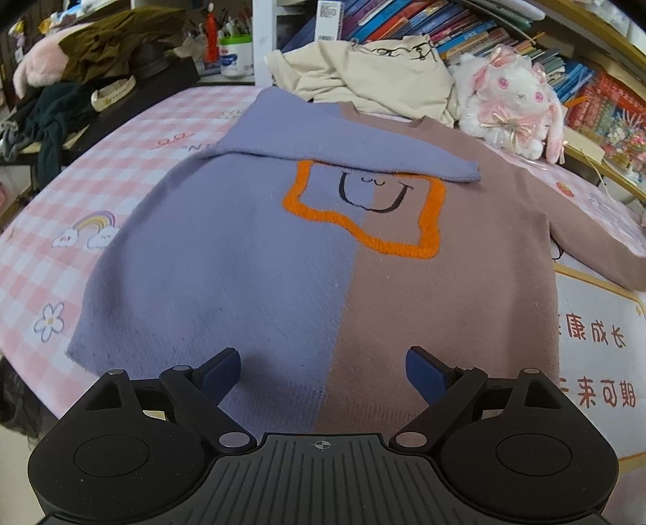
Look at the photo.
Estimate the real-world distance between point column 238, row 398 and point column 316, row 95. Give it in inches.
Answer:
18.0in
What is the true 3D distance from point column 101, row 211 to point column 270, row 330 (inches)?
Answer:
9.5in
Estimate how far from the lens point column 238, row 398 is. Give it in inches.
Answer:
5.8in
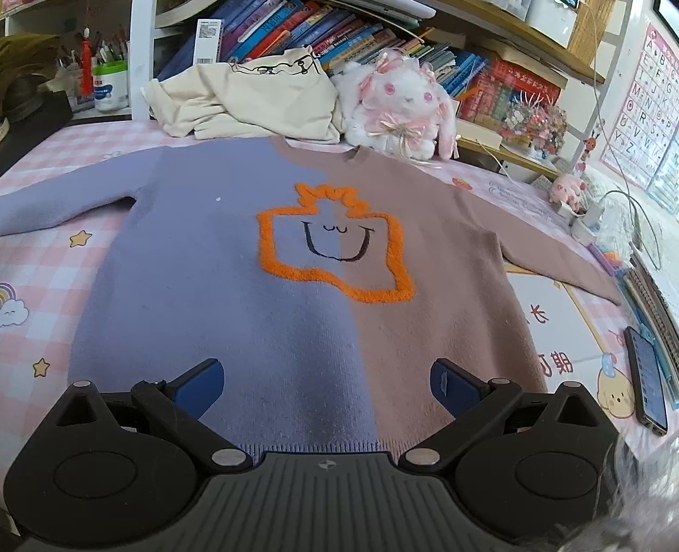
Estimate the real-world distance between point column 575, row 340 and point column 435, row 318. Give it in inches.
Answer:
7.7in
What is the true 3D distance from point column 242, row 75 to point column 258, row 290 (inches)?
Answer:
16.7in
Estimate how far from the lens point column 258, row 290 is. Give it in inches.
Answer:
9.2in
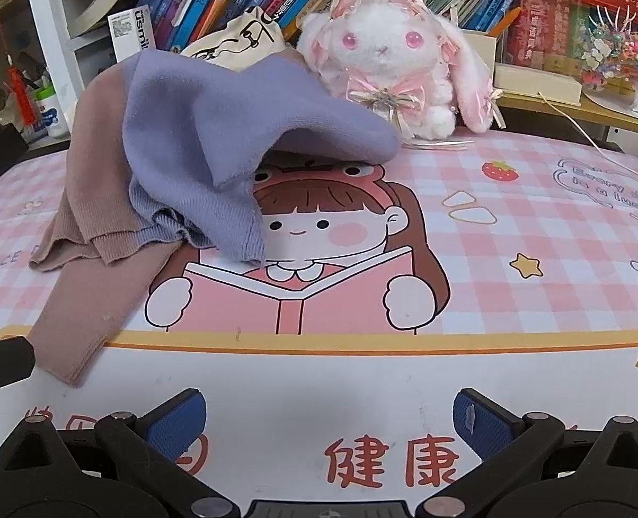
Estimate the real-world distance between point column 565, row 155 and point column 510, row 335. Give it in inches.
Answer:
11.7in
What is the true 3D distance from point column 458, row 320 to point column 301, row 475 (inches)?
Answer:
5.1in
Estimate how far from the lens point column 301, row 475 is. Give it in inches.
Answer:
6.5in
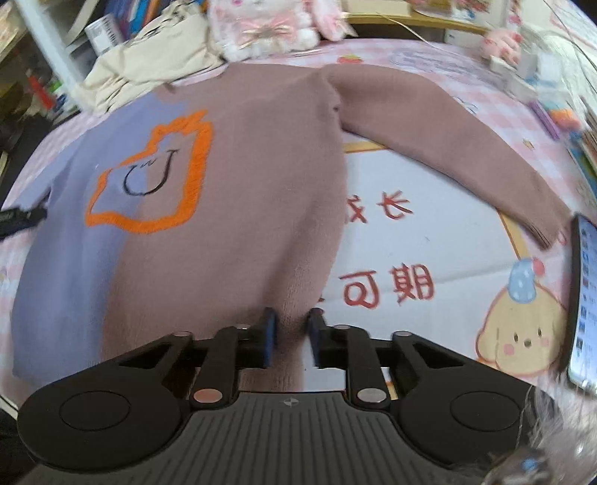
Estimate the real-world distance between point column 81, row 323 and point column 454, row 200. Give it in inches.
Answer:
12.3in
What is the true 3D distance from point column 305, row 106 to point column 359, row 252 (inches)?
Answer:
6.3in
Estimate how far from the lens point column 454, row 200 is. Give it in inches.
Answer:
7.7in
